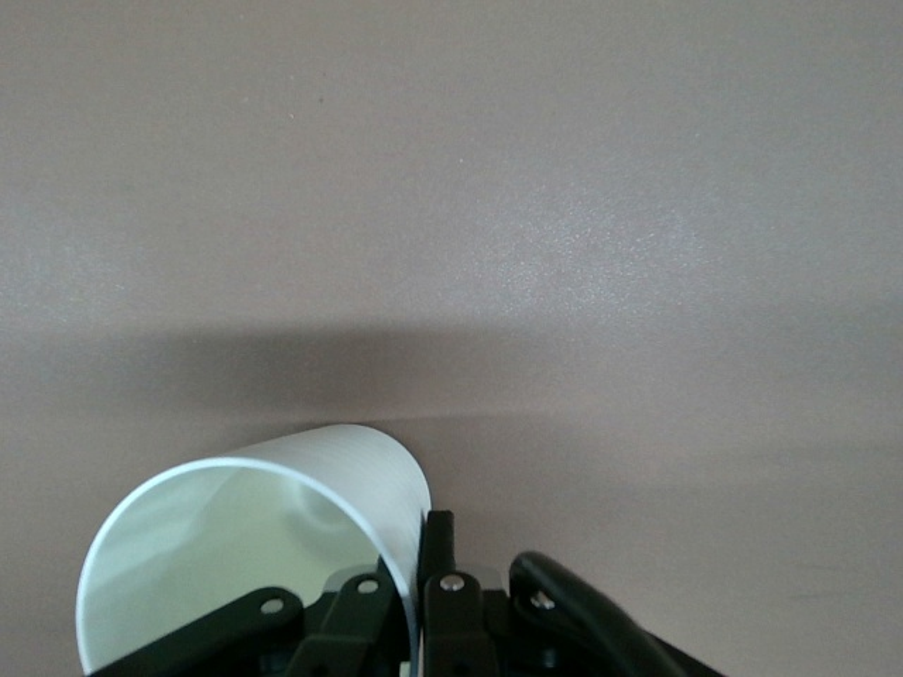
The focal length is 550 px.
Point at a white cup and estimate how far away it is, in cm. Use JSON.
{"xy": [289, 511], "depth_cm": 19.9}
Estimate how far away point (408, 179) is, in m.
0.189
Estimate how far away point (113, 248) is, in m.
0.191
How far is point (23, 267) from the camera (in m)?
0.192
